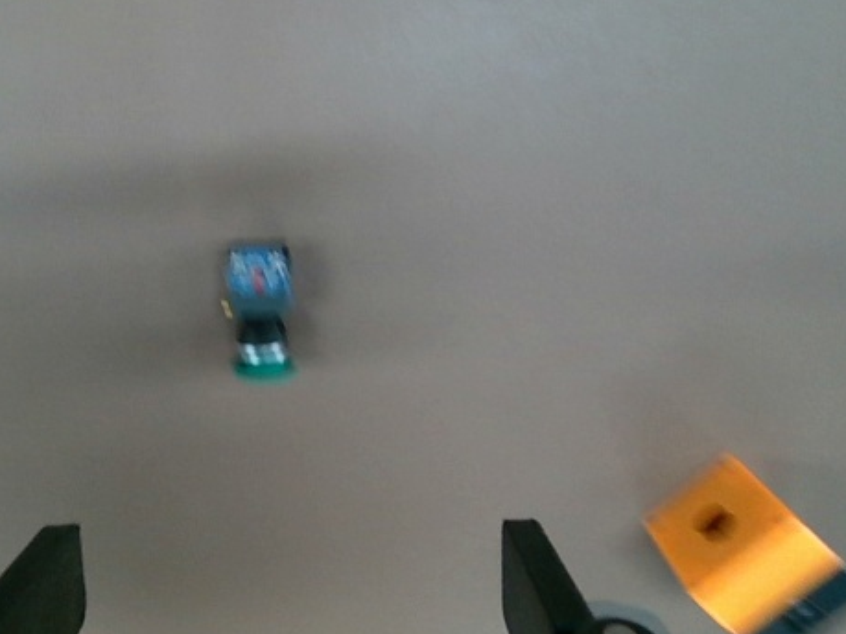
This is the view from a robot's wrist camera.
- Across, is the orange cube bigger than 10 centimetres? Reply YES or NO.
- NO
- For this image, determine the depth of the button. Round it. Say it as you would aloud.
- forty-one centimetres
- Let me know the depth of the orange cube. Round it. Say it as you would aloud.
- thirty-nine centimetres
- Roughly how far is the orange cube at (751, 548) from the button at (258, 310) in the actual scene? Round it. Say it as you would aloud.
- thirty centimetres
